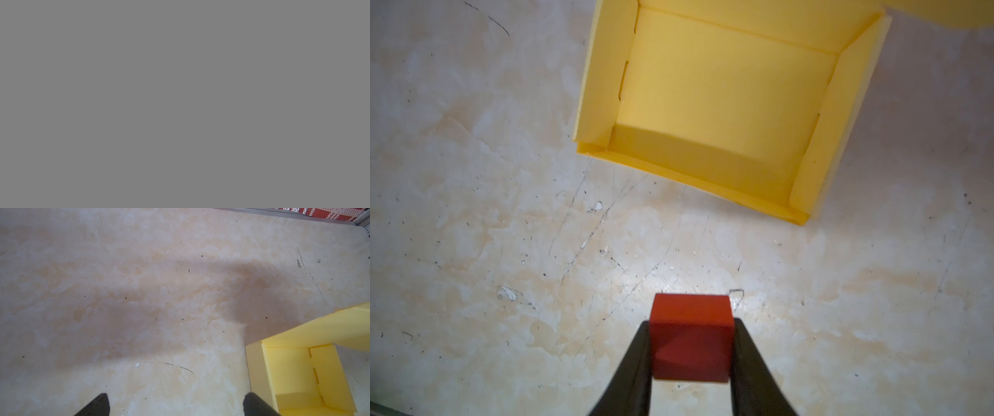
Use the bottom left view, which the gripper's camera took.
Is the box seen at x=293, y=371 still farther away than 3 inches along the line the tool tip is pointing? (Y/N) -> Y
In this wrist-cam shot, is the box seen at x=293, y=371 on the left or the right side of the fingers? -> I'm going with right.
